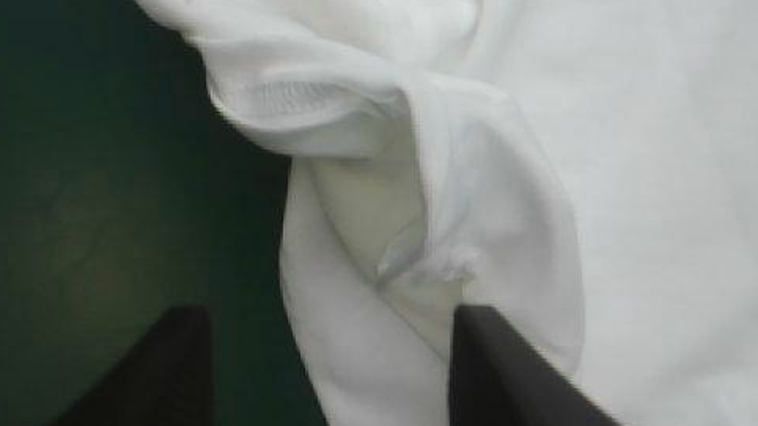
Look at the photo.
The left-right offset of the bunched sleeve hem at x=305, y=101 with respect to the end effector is 0.2 in to the left.
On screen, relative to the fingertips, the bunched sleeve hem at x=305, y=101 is higher.
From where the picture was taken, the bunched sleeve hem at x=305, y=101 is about 6.0 in away.
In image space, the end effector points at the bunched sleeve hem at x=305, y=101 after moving up.
